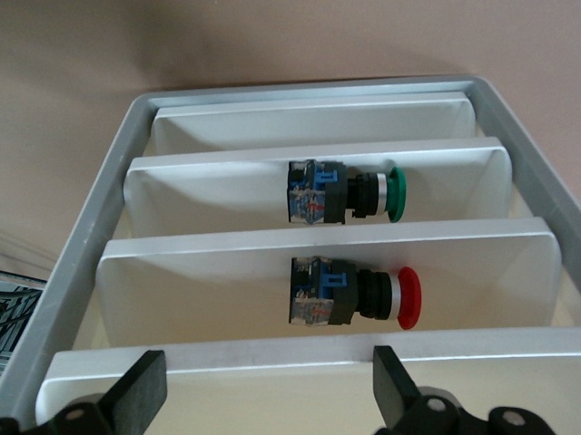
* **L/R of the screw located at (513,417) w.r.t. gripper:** right
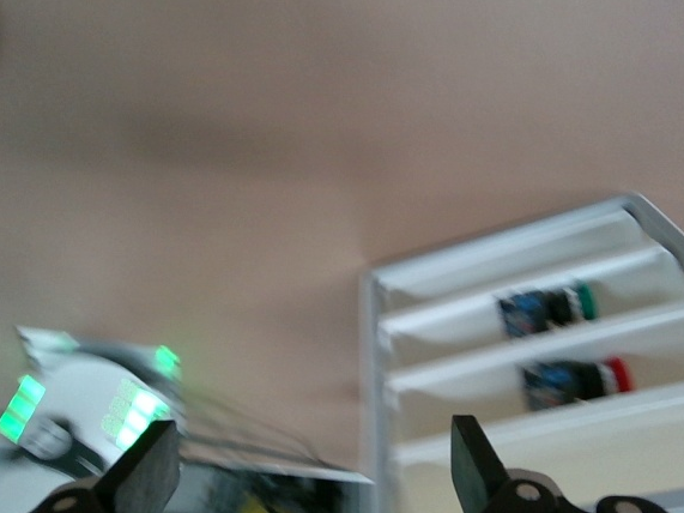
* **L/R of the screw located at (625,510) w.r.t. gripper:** right
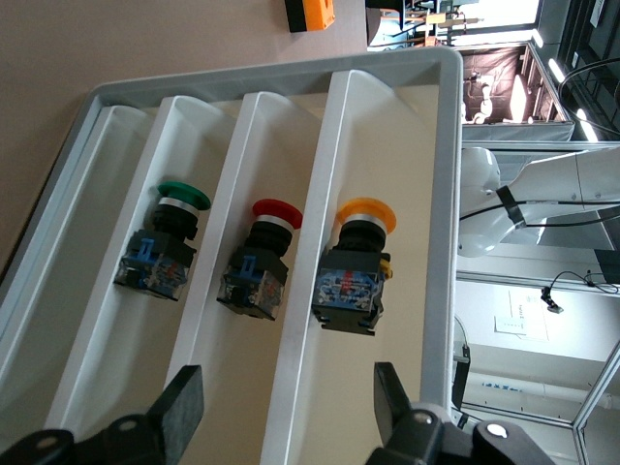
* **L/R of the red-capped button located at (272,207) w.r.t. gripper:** left
